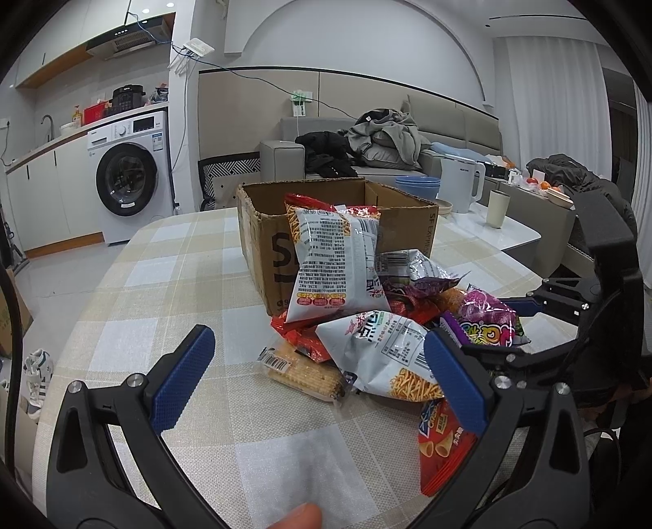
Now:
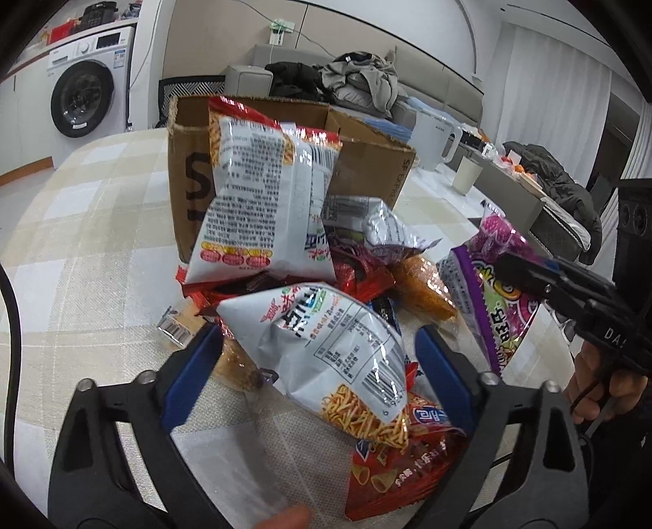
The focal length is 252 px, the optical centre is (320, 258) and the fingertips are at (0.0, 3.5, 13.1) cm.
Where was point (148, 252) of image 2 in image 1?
[236, 311]
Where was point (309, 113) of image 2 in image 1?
[350, 187]
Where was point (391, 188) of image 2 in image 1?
[425, 239]
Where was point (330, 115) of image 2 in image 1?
[367, 186]
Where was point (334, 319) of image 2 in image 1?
[391, 327]
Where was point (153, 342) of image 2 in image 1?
[252, 374]
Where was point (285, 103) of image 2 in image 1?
[329, 182]
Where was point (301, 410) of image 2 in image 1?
[375, 410]
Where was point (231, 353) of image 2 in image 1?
[318, 374]
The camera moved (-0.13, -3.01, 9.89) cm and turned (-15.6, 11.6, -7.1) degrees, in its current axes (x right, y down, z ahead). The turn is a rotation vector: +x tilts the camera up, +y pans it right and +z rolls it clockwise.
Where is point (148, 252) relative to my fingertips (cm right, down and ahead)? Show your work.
Match in image 1: (236, 311)
Lens distortion: too large to triangulate
Estimated depth: about 17.6 cm
Right of the camera: about -14.4 cm
Down from the camera: about -0.5 cm
From the fingertips = (right, down, depth) - fingertips = (-14.4, -0.5, 17.6) - (0.0, 3.5, 13.1) = (-14.4, -4.0, 4.5) cm
Is that point where the fingertips would close? no
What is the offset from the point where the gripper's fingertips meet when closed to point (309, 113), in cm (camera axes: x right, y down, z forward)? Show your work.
Match in image 1: (350, 187)
Lens distortion: too large to triangulate
Estimated depth: about 27.8 cm
Right of the camera: about -1.3 cm
Down from the camera: about -18.2 cm
From the fingertips = (right, down, depth) - fingertips = (-1.3, -18.2, 27.8) - (0.0, 3.5, 13.1) = (-1.3, -21.7, 14.7) cm
Is that point where the fingertips would close? no
